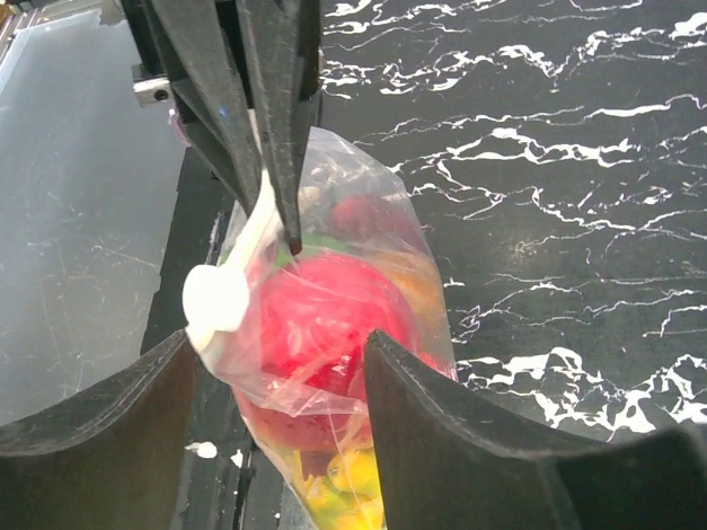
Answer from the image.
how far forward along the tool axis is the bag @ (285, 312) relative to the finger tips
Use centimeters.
0.8 cm or so.
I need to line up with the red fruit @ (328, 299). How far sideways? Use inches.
That's 0.9 in right.
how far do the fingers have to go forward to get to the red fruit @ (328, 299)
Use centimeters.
Something like 1.4 cm.
